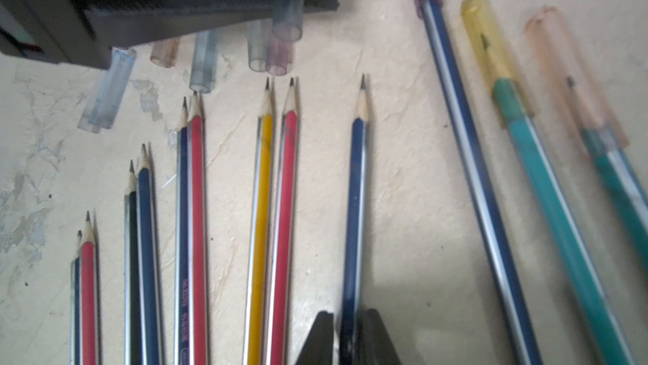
Is the blue pencil at (x=358, y=163) within 3 centimetres of the gripper's line of approach?
=> no
Move the jaws to point at the red striped pencil at (x=90, y=333): how far each way?
=> 13.9 centimetres to the left, 4.6 centimetres down
What left/right and up/down correction puts the cap at (x=586, y=110) dead ahead of the jaws?
=> 7.5 centimetres to the right, 6.8 centimetres up
